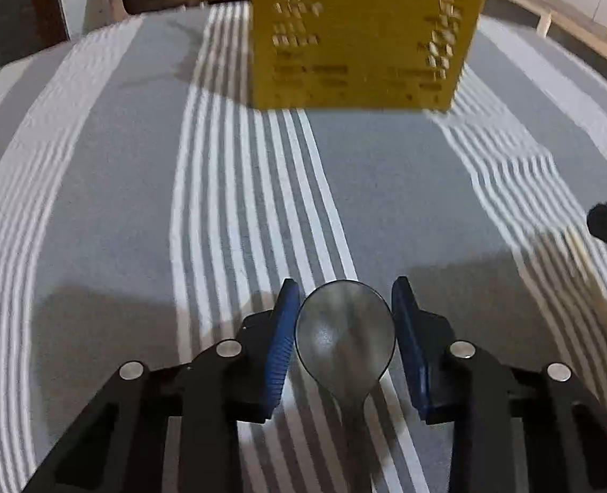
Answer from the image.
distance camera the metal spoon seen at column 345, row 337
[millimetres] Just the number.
117
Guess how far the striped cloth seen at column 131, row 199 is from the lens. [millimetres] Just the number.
169
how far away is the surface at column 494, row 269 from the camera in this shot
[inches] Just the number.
5.9
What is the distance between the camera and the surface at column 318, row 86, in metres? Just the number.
0.202
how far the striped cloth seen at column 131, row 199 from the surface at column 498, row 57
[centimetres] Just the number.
39.6
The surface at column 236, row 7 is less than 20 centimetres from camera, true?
nope
